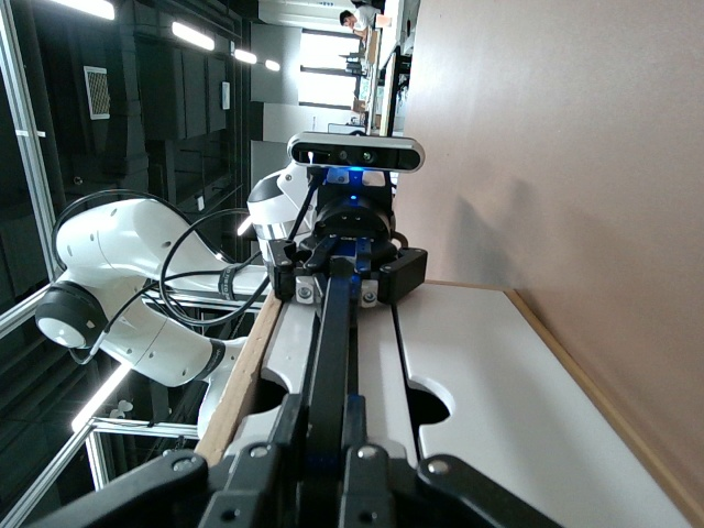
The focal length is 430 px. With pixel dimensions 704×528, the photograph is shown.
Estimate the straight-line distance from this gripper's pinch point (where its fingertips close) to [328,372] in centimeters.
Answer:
1.8

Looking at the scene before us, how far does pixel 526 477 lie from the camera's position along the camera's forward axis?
0.167 meters

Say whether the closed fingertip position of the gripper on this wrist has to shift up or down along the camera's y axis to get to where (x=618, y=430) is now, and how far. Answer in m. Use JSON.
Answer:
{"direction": "down", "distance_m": 0.020}

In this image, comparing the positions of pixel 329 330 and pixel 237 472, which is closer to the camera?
pixel 237 472

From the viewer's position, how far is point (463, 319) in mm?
294

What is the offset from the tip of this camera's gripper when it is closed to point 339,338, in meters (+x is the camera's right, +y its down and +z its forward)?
(0.004, -0.026, 0.033)

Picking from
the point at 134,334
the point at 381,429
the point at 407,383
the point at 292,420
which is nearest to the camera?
the point at 292,420

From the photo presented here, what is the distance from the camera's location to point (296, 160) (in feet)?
1.107

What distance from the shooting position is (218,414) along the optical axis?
0.193 meters

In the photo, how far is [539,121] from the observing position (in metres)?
0.352

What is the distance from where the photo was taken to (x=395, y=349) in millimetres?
255

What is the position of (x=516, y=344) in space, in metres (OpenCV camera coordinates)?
(0.101, 0.050, 0.266)

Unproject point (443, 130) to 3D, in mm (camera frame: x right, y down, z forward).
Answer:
(152, -232, 727)

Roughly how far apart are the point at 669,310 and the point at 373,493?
0.576ft

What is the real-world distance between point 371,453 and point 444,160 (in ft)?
2.086

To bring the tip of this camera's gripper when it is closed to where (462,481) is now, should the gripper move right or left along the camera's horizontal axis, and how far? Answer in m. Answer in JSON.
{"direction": "right", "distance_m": 0.037}

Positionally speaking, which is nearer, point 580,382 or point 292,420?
point 292,420

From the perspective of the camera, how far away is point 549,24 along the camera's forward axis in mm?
349

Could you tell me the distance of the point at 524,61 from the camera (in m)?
0.397

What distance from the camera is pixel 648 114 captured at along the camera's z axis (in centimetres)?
22.1

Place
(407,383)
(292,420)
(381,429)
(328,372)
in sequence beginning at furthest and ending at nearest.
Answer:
(407,383) → (381,429) → (328,372) → (292,420)

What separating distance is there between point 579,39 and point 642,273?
185 mm

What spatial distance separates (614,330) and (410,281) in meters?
0.131

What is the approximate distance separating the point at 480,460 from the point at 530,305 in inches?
7.59

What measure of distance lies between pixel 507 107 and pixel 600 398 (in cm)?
30.9

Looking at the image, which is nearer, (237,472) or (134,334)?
(237,472)

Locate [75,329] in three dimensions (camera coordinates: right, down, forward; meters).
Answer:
(-0.375, 0.085, 0.567)
